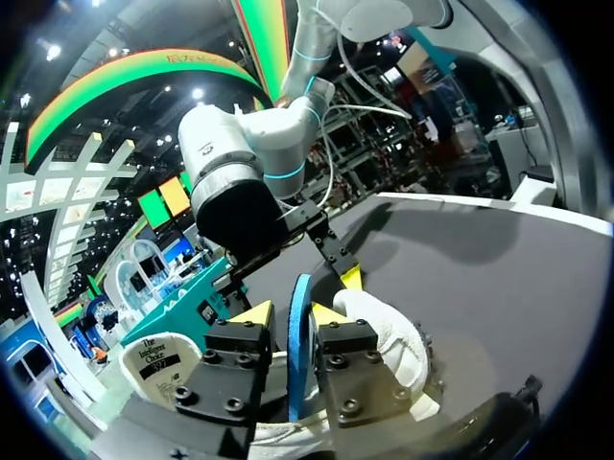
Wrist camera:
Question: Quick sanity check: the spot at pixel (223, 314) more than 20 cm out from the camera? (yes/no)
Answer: Yes.

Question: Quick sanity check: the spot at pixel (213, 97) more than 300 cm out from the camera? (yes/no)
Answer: Yes.

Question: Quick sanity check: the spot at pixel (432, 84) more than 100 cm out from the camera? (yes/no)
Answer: Yes.

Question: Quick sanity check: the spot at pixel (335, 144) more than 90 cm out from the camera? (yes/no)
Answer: Yes.

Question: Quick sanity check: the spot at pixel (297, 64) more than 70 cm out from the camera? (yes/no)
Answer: No.

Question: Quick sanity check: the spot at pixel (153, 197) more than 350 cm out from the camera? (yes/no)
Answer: Yes.

